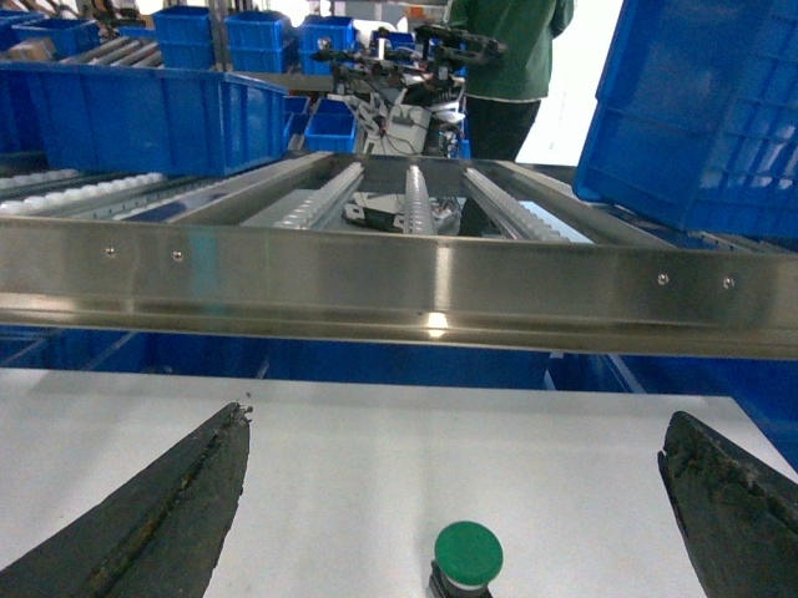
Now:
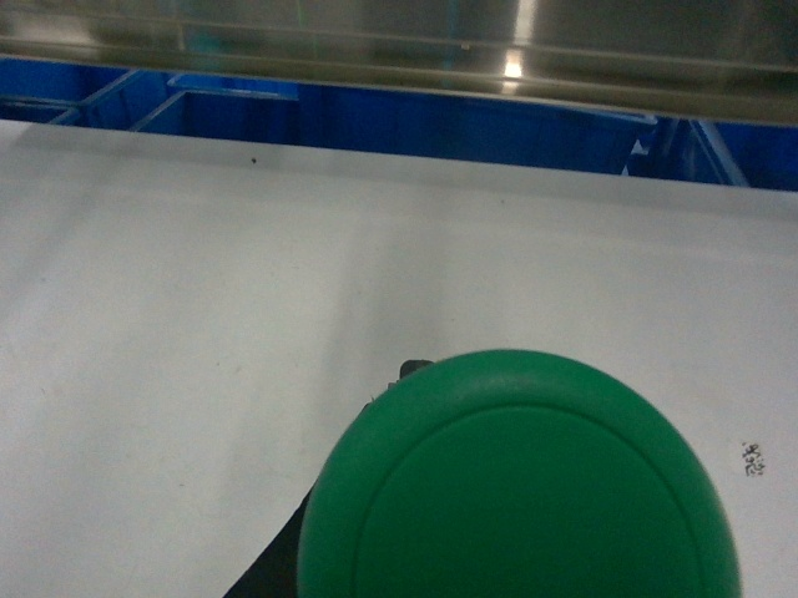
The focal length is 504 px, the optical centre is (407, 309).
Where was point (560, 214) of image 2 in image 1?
[503, 425]
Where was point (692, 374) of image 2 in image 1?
[627, 553]
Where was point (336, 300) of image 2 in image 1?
[330, 514]
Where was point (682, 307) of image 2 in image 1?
[609, 496]
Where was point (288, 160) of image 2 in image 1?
[278, 392]
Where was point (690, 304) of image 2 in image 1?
[614, 493]
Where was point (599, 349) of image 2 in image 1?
[551, 539]
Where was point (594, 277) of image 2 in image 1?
[537, 476]
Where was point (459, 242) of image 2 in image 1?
[427, 454]
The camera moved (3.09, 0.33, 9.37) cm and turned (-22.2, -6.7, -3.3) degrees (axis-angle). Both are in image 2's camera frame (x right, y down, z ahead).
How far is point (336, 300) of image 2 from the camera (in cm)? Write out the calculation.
Match in image 1: (330, 514)
Lens distortion: small
With the camera's turn undone = (330, 514) rotated by (22.2, 6.7, 3.3) degrees = (388, 305)
Disparity in x = 388 − 336 = 52 px
Pixels from centre = 388 − 407 = -19 px
Depth = (focal length × move right − pixels from centre × move ahead) ÷ disparity = (504 × 3.09 − (-19) × 9.37) ÷ 52 = (1557.36 − (-178.03)) ÷ 52 = 1735.39 ÷ 52 = 33.4 cm
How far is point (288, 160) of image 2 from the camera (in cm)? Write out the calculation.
Match in image 1: (278, 392)
Lens distortion: small
With the camera's turn undone = (278, 392) rotated by (22.2, 6.7, 3.3) degrees = (340, 188)
Disparity in x = 340 − 288 = 52 px
Pixels from centre = 340 − 407 = -67 px
Depth = (focal length × move right − pixels from centre × move ahead) ÷ disparity = (504 × 3.09 − (-67) × 9.37) ÷ 52 = (1557.36 − (-627.79)) ÷ 52 = 2185.15 ÷ 52 = 42.0 cm
